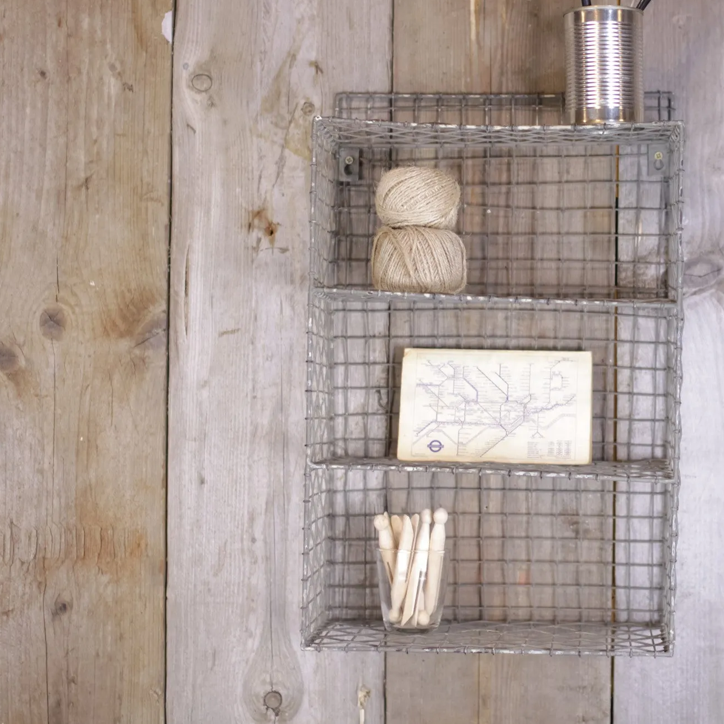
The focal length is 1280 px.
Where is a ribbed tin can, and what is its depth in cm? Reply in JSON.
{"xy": [603, 64], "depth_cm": 117.7}
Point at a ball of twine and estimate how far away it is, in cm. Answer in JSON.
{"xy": [418, 261], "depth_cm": 117.2}
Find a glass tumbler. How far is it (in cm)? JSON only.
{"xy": [412, 590], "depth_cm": 121.0}
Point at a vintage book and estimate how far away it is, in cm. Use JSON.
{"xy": [495, 406], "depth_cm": 123.0}
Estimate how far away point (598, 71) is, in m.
1.177
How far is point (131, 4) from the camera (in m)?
1.311
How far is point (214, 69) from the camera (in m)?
1.304
